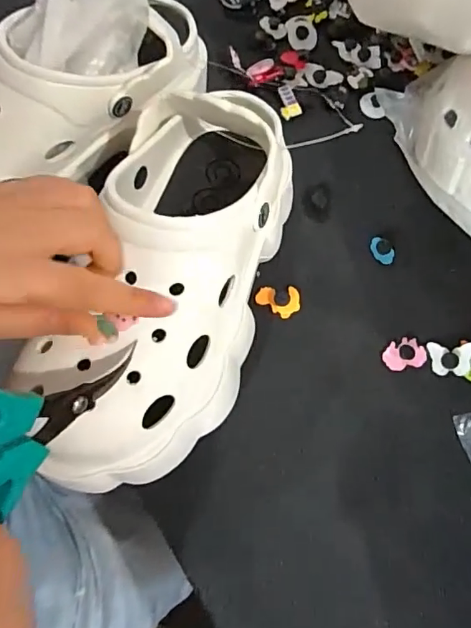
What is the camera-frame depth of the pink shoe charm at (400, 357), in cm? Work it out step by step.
Opposite edges: (381, 356), (427, 356)
Physical span across the line of sight ~ 3.4 cm
Span in the image = 427 - 381 = 46 px
Focal length ~ 480 px
Distance = focal length * physical span / span in the image = 480 * 3.4 / 46 = 35.5 cm
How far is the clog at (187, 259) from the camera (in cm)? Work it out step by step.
Opposite edges: (263, 100), (68, 489)
Physical span across the line of sight ~ 26.7 cm
Span in the image = sqrt((263 - 68)**2 + (489 - 100)**2) = 435 px
Distance = focal length * physical span / span in the image = 480 * 26.7 / 435 = 29.5 cm
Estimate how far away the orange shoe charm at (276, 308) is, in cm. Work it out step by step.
Opposite edges: (254, 301), (301, 302)
Physical span across the line of sight ~ 3.4 cm
Span in the image = sqrt((301 - 254)**2 + (302 - 301)**2) = 47 px
Distance = focal length * physical span / span in the image = 480 * 3.4 / 47 = 34.7 cm
